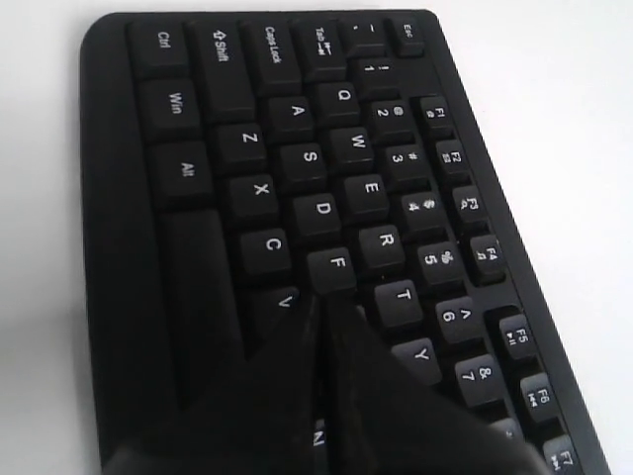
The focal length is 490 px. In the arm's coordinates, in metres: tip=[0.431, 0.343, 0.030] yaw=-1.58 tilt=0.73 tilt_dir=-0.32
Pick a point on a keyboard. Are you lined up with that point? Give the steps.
Keyboard: pixel (273, 157)
Going straight down, the gripper lands at: (296, 359)
Gap right in the picture ≈ -0.009 m
Gap up in the picture ≈ 0.066 m
Picture right, in the arm's axes = (cos(yaw), sin(yaw)) = (cos(-1.58), sin(-1.58)) = (-0.009, -1.000)
Picture up, in the arm's axes = (-sin(yaw), cos(yaw)) = (1.000, -0.009)
Move = gap right × picture right + gap up × picture up = -0.009 × (-0.009, -1.000) + 0.066 × (1.000, -0.009) = (0.066, 0.008) m
New position = tip + move = (0.431, 0.343) + (0.066, 0.008) = (0.497, 0.351) m
Length of the move = √(0.066² + 0.008²) = 0.066 m
Lined up (within 0.02 m)? 0.066 ≥ 0.02, so no
